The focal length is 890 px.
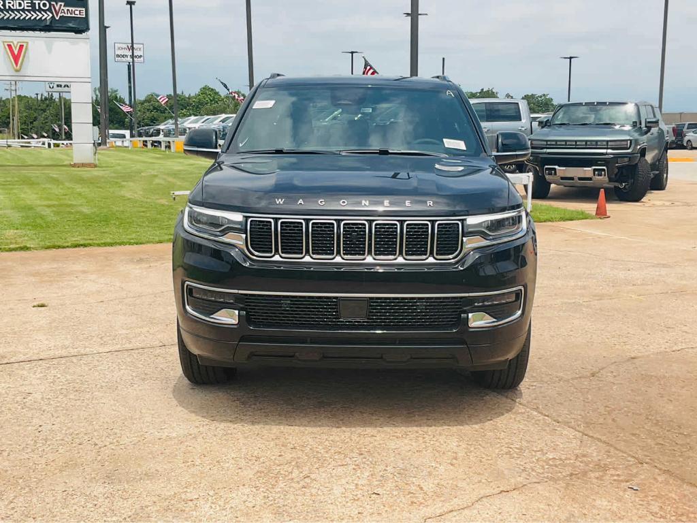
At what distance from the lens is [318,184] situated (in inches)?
176

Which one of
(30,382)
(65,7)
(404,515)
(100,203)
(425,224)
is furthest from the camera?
(65,7)

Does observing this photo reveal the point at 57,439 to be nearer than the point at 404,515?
No

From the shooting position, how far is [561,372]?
552 cm

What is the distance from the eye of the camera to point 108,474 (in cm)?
387

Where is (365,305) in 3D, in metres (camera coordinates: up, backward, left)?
(-0.21, -4.25, -0.08)

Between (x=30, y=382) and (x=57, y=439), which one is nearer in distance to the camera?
(x=57, y=439)

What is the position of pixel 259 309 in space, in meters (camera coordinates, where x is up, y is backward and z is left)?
(-0.23, -4.31, 0.43)

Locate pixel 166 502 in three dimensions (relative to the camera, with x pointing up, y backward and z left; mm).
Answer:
(-964, -3578, 729)

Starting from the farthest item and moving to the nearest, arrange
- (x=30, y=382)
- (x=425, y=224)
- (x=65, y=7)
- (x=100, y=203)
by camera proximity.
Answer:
(x=65, y=7)
(x=100, y=203)
(x=30, y=382)
(x=425, y=224)

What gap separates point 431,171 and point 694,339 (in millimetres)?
2700

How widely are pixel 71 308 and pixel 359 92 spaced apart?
122 inches

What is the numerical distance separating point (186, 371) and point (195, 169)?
68.9ft

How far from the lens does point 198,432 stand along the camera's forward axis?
439cm

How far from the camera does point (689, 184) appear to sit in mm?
22031

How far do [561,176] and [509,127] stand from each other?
12.9ft

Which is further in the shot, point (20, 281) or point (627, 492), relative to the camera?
point (20, 281)

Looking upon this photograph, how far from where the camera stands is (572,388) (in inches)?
204

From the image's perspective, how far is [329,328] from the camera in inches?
169

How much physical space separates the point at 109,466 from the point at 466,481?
1.57 metres

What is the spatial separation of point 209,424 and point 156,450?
41 cm

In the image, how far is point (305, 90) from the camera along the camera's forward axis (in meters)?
6.03

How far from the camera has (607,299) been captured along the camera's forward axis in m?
7.73
